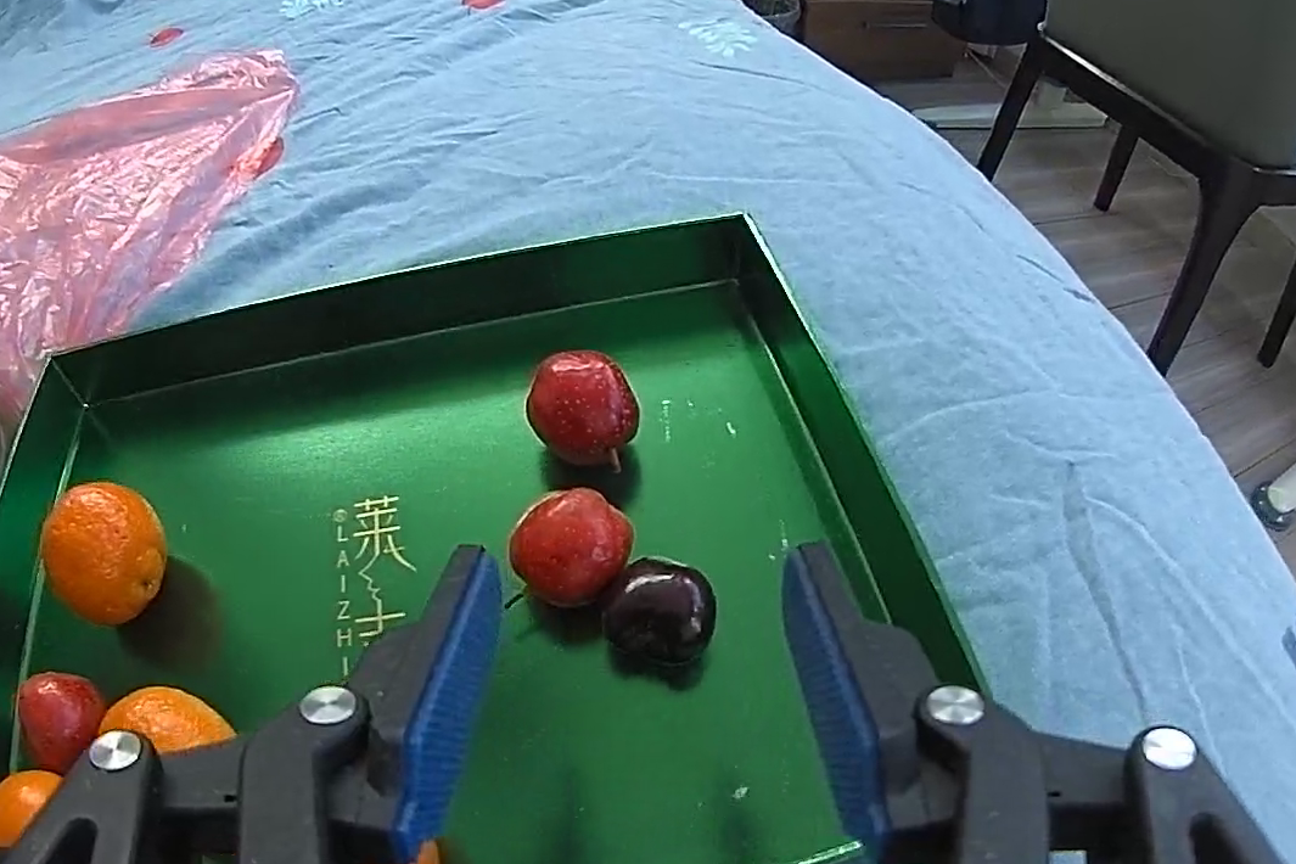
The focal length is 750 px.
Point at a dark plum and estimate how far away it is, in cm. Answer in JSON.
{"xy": [658, 613], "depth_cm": 18.3}
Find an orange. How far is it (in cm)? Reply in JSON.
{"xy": [104, 548], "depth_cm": 17.8}
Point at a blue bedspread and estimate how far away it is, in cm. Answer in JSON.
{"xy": [510, 76], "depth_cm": 46.8}
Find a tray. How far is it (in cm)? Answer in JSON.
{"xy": [313, 449], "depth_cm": 24.7}
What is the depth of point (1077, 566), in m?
0.20
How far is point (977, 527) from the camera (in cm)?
21.1
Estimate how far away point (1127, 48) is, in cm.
72.0
